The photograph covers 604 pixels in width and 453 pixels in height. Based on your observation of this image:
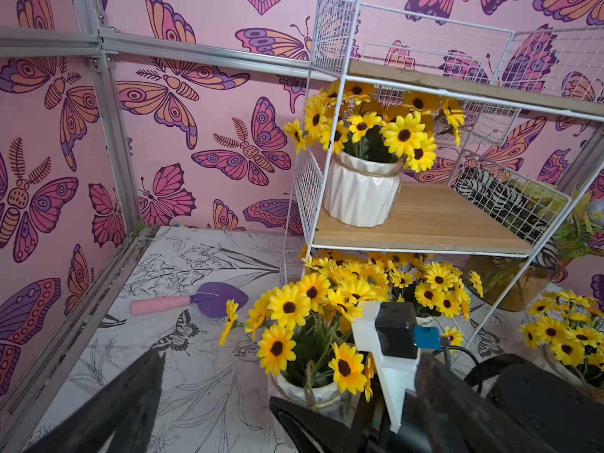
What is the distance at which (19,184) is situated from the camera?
0.352m

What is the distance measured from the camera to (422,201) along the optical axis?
41.9 centimetres

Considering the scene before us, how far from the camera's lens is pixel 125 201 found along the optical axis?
0.637 metres

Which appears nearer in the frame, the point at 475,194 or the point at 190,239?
the point at 475,194

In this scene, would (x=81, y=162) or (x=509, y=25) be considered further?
(x=509, y=25)

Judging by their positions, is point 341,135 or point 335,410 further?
point 341,135

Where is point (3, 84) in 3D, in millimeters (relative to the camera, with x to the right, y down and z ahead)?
(-405, -181, 319)

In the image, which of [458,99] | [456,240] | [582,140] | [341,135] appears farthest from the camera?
[582,140]

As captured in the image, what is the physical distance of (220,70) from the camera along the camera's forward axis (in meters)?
0.539

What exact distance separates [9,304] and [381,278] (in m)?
0.552

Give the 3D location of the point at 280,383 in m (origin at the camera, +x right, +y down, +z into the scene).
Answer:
(-0.022, 0.141, 0.245)

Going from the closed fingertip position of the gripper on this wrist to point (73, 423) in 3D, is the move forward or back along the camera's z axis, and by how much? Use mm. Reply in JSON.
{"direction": "back", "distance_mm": 40}

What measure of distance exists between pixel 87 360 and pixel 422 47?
33.00 inches

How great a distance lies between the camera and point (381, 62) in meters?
0.566

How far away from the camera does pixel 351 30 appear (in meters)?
0.198

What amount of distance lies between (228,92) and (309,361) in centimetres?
54.1

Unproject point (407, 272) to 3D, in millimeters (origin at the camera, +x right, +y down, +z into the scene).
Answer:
(176, 73, 441)

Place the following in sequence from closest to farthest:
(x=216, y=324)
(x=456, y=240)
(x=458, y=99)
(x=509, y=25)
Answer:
(x=458, y=99)
(x=456, y=240)
(x=216, y=324)
(x=509, y=25)

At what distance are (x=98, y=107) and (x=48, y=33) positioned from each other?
17.5 centimetres

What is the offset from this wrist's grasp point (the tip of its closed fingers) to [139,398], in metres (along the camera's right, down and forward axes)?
(-0.043, -0.001, -0.022)

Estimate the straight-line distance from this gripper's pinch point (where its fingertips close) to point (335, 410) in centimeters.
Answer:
18.0

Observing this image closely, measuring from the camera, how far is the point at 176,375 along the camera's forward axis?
0.387 m

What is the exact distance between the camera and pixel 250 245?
2.178 ft

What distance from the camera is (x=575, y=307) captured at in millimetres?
439

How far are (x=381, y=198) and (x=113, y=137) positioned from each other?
600 mm

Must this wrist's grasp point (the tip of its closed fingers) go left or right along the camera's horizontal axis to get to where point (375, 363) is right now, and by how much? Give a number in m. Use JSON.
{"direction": "right", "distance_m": 0.062}

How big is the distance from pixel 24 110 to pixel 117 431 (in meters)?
0.506
